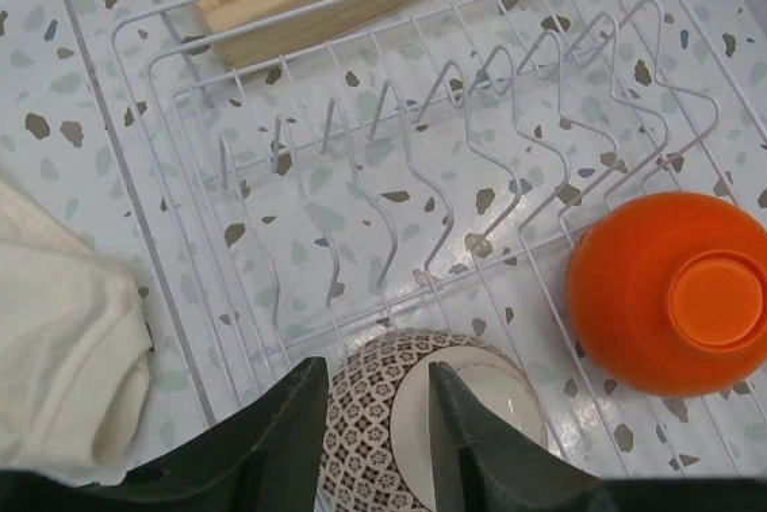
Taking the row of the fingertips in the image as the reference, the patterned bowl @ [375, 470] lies below it.
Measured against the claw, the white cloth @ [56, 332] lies left.
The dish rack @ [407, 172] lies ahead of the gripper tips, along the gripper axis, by 8 inches.
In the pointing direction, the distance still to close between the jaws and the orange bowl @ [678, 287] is 3 inches.
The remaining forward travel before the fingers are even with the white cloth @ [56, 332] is 3 inches.
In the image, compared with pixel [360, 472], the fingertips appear higher.
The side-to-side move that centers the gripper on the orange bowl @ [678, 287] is 5 inches to the right.
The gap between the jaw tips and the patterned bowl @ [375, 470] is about 3 inches.
